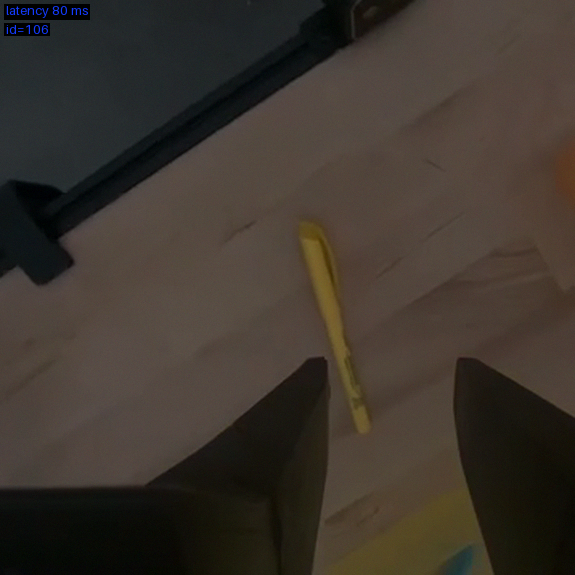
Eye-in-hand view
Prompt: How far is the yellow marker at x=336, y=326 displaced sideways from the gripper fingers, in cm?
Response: Left: 1.6 centimetres.

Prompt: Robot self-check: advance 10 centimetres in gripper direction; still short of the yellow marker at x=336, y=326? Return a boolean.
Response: True

